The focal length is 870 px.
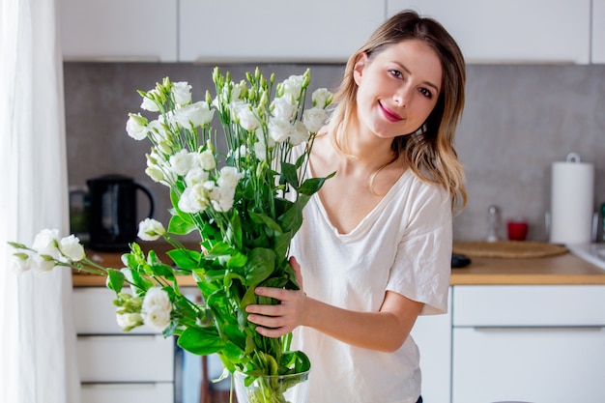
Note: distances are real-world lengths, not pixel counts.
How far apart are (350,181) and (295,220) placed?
0.55 m

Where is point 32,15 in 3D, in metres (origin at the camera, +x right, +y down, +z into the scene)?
(-0.70, -0.48, 2.28)

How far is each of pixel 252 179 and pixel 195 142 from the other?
0.09 metres

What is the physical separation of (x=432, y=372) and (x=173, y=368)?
30.7 inches

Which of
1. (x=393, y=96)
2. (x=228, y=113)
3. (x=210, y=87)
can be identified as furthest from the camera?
(x=210, y=87)

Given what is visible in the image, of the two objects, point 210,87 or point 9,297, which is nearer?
point 9,297

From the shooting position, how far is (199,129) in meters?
3.19

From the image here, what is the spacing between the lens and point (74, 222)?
3104 millimetres

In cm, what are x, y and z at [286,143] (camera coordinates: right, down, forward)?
(-2, -8, 118)

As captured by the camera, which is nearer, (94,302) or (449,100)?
(449,100)

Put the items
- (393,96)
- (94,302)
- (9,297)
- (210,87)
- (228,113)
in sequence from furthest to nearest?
1. (210,87)
2. (94,302)
3. (9,297)
4. (393,96)
5. (228,113)

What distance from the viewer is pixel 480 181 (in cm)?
324

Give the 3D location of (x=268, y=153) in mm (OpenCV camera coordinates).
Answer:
(-42, -60, 1077)

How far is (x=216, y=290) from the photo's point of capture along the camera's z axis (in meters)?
1.12

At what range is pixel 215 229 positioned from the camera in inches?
44.6

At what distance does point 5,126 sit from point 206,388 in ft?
3.36

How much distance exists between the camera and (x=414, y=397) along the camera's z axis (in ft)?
5.24

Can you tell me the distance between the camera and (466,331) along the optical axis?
262 cm

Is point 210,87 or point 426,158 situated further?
point 210,87

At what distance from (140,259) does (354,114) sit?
662mm

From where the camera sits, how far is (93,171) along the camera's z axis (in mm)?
3203

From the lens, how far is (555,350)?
264cm

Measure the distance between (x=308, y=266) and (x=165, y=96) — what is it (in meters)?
0.55
